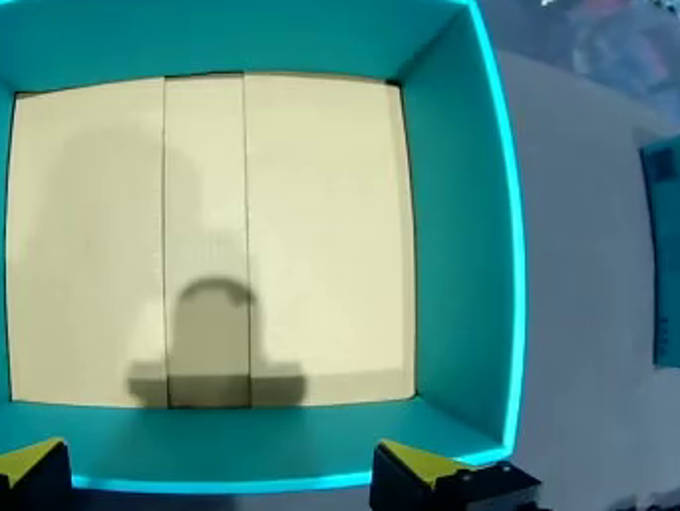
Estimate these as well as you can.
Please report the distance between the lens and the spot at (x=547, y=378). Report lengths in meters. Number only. 0.404
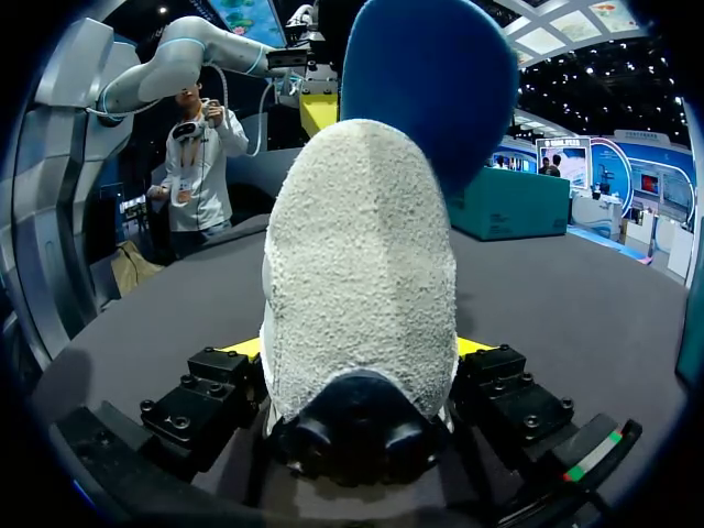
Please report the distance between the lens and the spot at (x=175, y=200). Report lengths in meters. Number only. 0.880
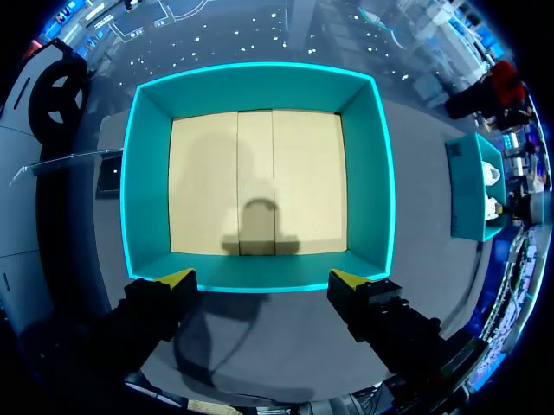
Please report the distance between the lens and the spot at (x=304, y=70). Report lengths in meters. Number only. 0.203
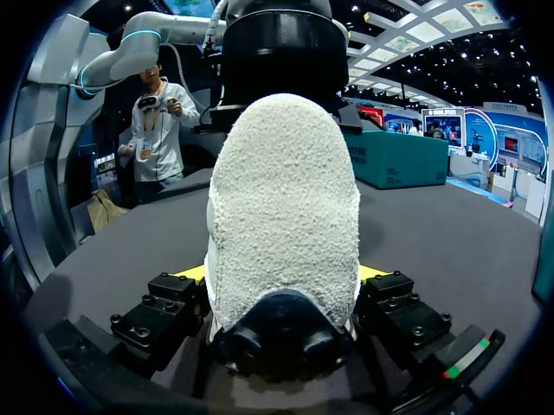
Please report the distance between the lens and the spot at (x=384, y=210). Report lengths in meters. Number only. 0.281
